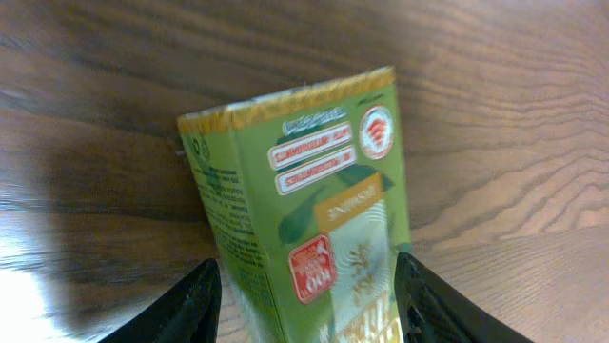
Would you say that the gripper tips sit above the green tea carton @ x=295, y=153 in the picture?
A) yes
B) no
B
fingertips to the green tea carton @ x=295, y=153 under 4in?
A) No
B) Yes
B
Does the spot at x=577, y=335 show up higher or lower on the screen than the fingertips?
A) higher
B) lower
B
